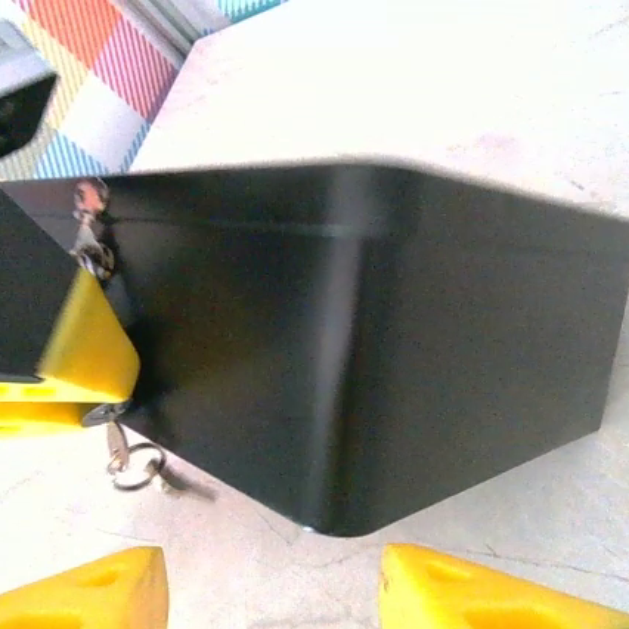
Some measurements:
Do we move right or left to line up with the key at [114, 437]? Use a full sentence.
With the gripper as reference, the key at [114, 437] sits to the left.
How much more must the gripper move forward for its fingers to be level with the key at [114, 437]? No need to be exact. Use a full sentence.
Ignoring sideways offset, the key at [114, 437] is ahead of the fingertips along the gripper's pointing direction by 9 cm.
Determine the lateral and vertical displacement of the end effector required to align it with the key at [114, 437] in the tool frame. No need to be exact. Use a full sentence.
It's 5 cm left and 4 cm down in the gripper's frame.
